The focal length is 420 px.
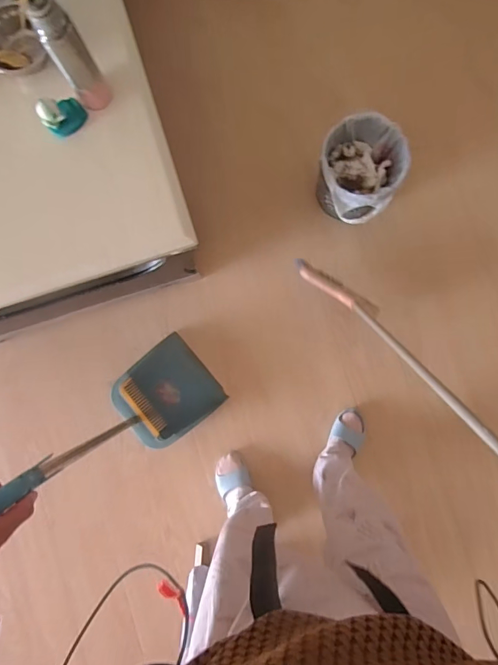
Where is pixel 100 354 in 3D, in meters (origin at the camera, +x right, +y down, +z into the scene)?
(-0.466, 0.068, 1.306)

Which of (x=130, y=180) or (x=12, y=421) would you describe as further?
(x=12, y=421)

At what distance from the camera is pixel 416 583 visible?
2.107 feet

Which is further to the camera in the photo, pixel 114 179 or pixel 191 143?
pixel 191 143

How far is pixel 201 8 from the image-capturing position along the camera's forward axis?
131.8 centimetres

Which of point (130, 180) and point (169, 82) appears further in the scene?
point (169, 82)

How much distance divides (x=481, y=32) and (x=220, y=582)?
6.223 feet

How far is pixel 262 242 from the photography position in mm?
1294

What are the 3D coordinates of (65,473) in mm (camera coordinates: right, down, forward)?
(-564, 434, 1281)

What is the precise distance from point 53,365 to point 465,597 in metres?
1.43

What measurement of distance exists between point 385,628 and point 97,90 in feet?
3.12

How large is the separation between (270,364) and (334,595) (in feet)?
2.69

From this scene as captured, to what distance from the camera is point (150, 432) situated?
1.18m

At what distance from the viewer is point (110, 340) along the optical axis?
1.29 metres

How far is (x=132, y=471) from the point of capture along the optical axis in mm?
1284

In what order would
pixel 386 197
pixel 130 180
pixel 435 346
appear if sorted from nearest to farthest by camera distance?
pixel 130 180 < pixel 386 197 < pixel 435 346

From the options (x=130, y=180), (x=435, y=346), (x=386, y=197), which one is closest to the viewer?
(x=130, y=180)

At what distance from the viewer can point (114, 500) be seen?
130.5cm

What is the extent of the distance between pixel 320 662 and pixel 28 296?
90.5cm

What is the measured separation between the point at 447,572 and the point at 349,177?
1.19m

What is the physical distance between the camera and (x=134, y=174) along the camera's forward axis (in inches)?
35.01

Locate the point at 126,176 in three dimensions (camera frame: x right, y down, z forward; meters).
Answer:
(-0.264, -0.335, 0.897)

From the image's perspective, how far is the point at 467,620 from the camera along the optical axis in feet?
4.01
